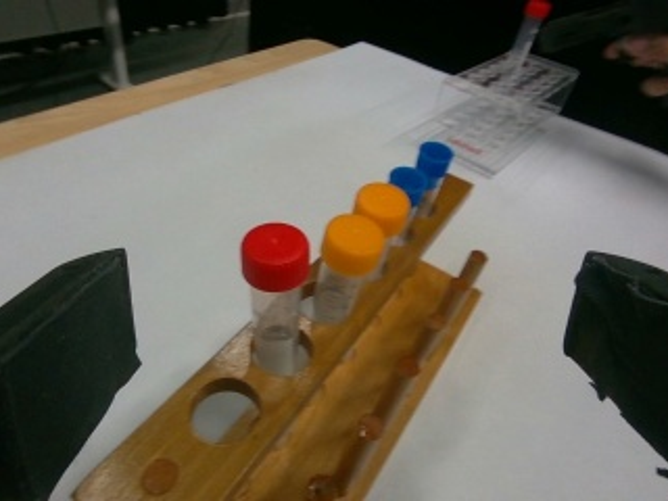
Which is at less depth: the point at (130,443) or the wooden rack near (355,366)?
Answer:
The point at (130,443).
hey which is further back, the point at (7,191) or the point at (516,113)
Answer:
The point at (516,113).
If I'm looking through this camera, how far away is the point at (646,151)? Spell it out.
Answer:
Fifty-five centimetres.
The point at (268,422): more than 27 centimetres from the lens or not? Yes or no?
Answer:
No.
closer to camera: the point at (602,270) or the point at (259,34)?
Answer:
The point at (602,270).
